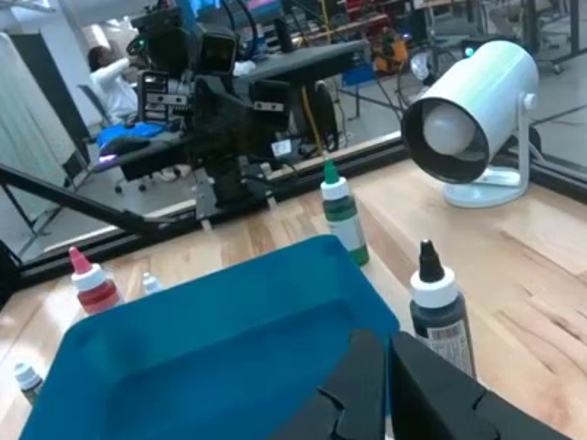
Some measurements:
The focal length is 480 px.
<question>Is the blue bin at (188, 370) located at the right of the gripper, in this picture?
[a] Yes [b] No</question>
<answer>b</answer>
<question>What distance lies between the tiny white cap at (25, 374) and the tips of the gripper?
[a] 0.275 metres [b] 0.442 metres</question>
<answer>b</answer>
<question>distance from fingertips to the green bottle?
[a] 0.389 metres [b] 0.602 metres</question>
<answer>a</answer>
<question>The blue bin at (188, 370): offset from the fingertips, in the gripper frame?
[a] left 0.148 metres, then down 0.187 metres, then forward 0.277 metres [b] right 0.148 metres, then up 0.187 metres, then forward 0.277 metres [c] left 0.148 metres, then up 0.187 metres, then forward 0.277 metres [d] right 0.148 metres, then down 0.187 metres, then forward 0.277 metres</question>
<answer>a</answer>
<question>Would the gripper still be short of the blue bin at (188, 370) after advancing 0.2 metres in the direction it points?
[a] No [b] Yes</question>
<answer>b</answer>
